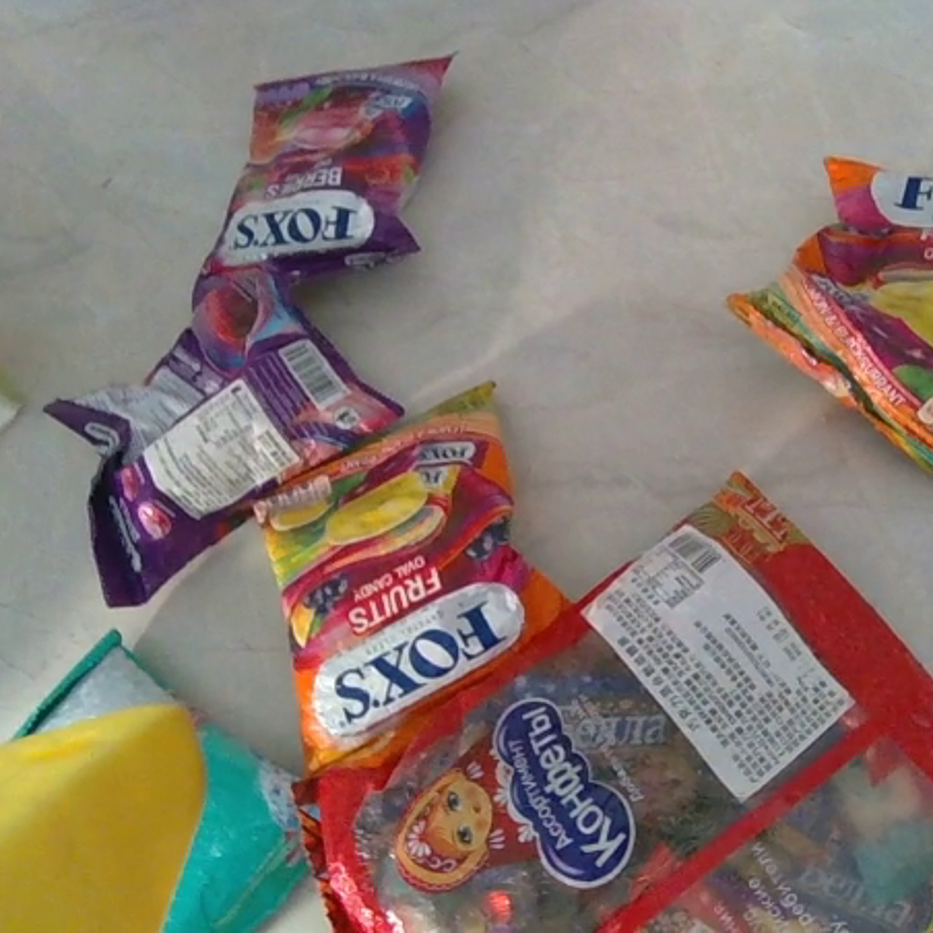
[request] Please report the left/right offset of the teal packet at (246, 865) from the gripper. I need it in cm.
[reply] From here, 13.7 centimetres to the left.
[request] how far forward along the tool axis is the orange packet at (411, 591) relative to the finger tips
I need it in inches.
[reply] 8.2 inches more.
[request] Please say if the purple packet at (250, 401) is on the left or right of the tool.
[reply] Left for the purple packet at (250, 401).
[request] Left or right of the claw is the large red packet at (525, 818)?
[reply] I'd say left.
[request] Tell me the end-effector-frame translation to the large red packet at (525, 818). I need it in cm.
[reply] In the end effector's frame, the offset from the fingertips to the large red packet at (525, 818) is 2.3 centimetres to the left, 16.9 centimetres down and 12.6 centimetres forward.
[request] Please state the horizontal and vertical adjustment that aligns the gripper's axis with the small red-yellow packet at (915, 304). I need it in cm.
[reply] It's 13.5 centimetres to the right and 2.6 centimetres down in the gripper's frame.
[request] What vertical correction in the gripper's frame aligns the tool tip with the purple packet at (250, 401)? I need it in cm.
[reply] The up/down offset of the purple packet at (250, 401) from the tool axis, in the gripper's own frame, is 8.0 centimetres down.
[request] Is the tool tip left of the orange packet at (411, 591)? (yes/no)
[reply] no
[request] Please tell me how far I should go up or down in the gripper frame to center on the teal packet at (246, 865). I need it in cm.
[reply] The up/down move of the end effector in its own frame that lines it up with the teal packet at (246, 865) is 22.0 centimetres down.
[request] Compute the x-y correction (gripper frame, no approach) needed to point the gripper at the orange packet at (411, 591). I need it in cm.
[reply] In the gripper's frame, pointing the fingers straight at the orange packet at (411, 591) calls for a shift of 7.6 centimetres to the left and 13.5 centimetres down.
